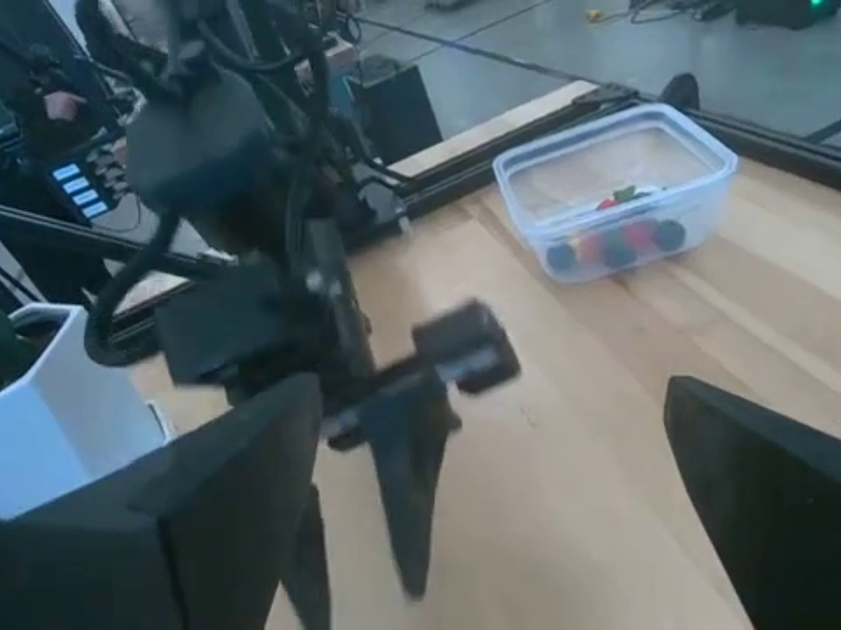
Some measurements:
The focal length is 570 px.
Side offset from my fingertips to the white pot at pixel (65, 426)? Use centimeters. 25.9cm left
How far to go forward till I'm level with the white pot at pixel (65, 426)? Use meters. approximately 0.218m
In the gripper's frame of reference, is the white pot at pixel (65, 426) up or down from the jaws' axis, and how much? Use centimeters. 14.1cm down
